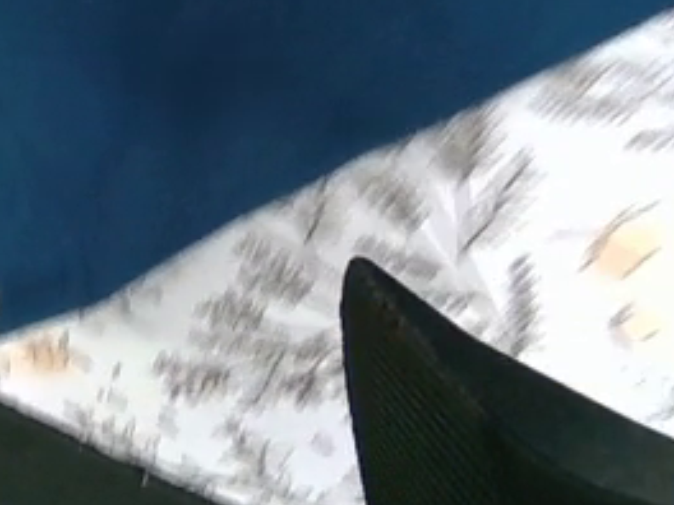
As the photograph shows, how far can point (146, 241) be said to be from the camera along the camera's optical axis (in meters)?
0.212

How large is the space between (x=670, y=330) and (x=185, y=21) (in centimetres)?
11.3

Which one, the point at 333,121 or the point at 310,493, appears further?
the point at 310,493

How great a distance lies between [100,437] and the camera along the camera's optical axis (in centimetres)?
25.2

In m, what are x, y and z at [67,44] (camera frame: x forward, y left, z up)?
(0.187, 0.052, 0.040)

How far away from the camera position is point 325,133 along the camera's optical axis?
19.2 cm

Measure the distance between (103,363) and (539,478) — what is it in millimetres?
176

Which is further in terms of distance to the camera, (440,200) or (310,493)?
(310,493)

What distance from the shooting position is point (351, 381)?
141 mm

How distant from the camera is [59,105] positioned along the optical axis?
195 mm

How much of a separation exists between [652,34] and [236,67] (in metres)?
0.072

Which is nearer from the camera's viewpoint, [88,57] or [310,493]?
[88,57]

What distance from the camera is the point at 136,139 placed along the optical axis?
0.647ft

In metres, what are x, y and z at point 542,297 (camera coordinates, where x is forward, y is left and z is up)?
(0.211, -0.040, -0.008)

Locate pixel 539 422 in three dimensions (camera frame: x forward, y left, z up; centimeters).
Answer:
(9.2, -1.7, -1.4)

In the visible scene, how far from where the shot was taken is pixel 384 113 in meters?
0.188

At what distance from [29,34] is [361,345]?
0.098 m

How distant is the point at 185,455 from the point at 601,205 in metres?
0.118

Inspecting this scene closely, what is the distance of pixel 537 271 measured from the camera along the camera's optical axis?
0.208 metres

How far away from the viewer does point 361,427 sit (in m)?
0.135

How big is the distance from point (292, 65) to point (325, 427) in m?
0.093
